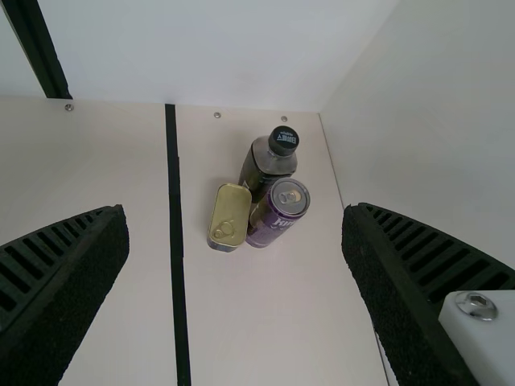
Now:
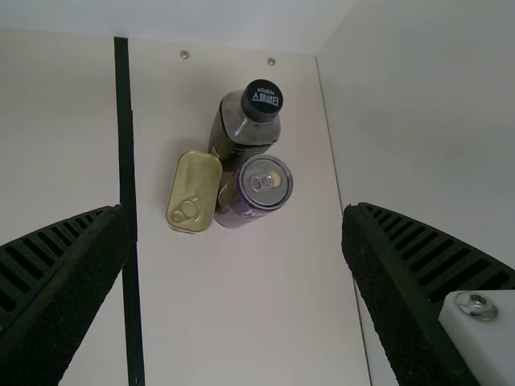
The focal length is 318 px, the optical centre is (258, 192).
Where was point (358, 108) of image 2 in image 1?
[356, 149]
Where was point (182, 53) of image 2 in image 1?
[215, 114]
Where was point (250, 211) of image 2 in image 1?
[279, 221]
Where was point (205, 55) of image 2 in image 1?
[233, 115]
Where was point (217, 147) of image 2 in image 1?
[248, 180]
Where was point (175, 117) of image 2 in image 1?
[212, 161]
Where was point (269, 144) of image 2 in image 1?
[289, 174]
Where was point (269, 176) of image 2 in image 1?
[292, 193]
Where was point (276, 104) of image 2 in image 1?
[294, 142]
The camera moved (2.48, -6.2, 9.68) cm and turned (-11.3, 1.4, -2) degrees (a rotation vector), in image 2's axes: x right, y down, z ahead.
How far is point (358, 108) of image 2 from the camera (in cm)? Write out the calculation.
Same point in image 1: (356, 149)
Lens distortion: small
Without the rotation = (356, 149) rotated by (11.3, -1.4, 2) degrees = (355, 87)
Disparity in y = 87 - 108 = -21 px
Pixels from centre = 87 - 192 = -105 px
Depth = (focal length · move down - pixels from centre · move ahead) / disparity = (318 · (-6.2) - (-105) · 9.68) / (-21) = (-1971.6 - (-1016.4)) / (-21) = -955.2 / (-21) = 45.5 cm
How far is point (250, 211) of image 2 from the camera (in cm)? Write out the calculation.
Same point in image 1: (279, 221)
Lens distortion: small
Without the rotation = (279, 221) rotated by (11.3, -1.4, 2) degrees = (271, 159)
Disparity in y = 159 - 211 = -52 px
Pixels from centre = 159 - 192 = -33 px
Depth = (focal length · move down - pixels from centre · move ahead) / disparity = (318 · (-6.2) - (-33) · 9.68) / (-52) = (-1971.6 - (-319.44)) / (-52) = -1652.16 / (-52) = 31.8 cm
